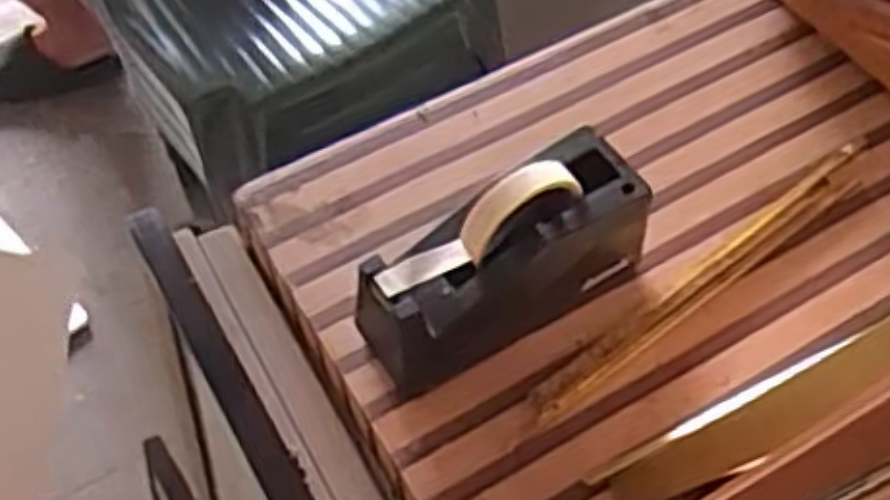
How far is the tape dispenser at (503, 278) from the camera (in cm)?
75.2
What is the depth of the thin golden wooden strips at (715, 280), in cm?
81.4
